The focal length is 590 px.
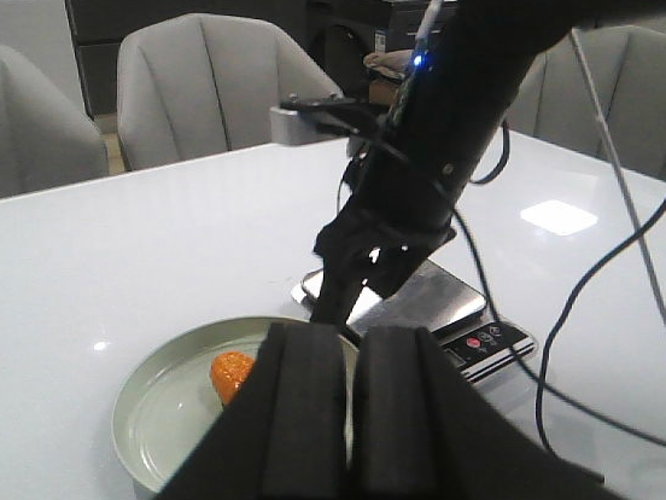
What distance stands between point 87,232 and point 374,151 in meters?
0.512

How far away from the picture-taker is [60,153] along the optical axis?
3.370 ft

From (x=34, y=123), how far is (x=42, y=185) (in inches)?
4.17

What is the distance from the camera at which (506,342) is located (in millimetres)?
514

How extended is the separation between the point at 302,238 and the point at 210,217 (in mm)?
134

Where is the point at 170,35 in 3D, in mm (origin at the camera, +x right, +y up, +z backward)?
(-326, 431, -1193)

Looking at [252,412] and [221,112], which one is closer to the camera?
[252,412]

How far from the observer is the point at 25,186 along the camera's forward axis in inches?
41.46

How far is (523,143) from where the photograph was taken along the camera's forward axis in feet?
3.357

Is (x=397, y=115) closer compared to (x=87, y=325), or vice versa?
(x=397, y=115)

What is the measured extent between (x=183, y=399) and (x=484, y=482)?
442 mm

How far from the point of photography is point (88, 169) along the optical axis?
1.039 meters

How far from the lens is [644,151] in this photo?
3.762ft

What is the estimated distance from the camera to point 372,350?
0.349 feet

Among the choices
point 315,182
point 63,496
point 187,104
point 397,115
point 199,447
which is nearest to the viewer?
point 199,447

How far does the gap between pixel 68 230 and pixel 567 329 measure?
0.590 metres

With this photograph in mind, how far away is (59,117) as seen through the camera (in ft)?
3.343

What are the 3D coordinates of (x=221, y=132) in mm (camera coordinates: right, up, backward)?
(-239, 253, -1272)

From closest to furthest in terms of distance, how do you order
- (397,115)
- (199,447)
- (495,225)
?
1. (199,447)
2. (397,115)
3. (495,225)

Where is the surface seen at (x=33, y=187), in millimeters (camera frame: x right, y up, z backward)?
(-522, 109, -1054)

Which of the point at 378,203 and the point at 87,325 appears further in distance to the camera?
the point at 87,325

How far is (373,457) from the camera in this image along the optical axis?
8.2 cm

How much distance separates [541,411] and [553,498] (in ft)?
1.471
